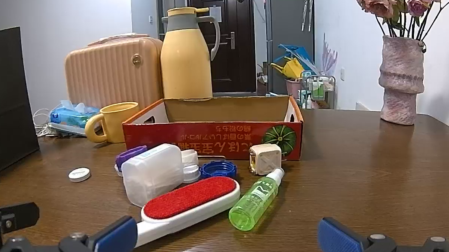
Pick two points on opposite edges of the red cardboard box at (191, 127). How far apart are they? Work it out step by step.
True size ≈ 32.2 cm
Edges: (122, 127), (302, 128)
Size in the image = √((302 - 122)² + (128 - 127)²) = 180 px
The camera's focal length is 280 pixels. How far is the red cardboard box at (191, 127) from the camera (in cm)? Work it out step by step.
Depth = focal length · true size / size in the image = 280 · 32.2 / 180 = 50.1 cm
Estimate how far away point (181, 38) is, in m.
0.684
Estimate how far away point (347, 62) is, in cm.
178.5
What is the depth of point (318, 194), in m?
0.371
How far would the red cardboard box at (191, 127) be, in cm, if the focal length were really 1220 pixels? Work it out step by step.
Depth = focal length · true size / size in the image = 1220 · 32.2 / 180 = 218.2 cm
